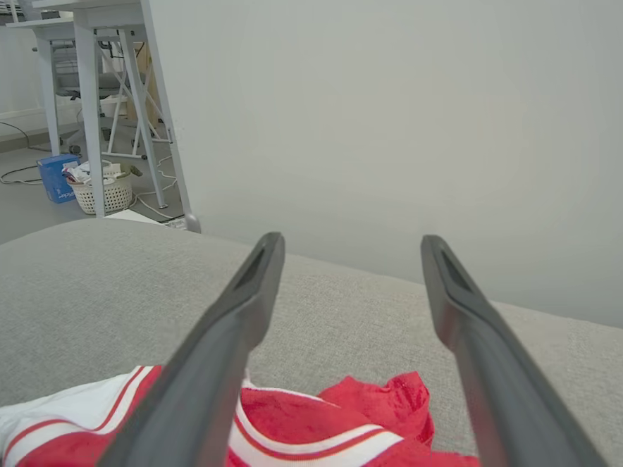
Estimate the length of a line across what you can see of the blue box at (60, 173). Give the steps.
Physical span ≈ 21.1 cm
Opposite edges: (57, 156), (66, 201)
Span in the image = √((66 - 57)² + (201 - 156)²) = 46 px
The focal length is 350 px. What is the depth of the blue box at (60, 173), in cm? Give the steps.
Depth = focal length × physical span / span in the image = 350 × 21.1 / 46 = 160.5 cm
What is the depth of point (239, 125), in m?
0.691
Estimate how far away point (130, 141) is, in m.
2.517
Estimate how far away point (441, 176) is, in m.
0.548
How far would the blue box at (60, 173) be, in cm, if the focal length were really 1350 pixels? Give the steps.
Depth = focal length × physical span / span in the image = 1350 × 21.1 / 46 = 619.2 cm
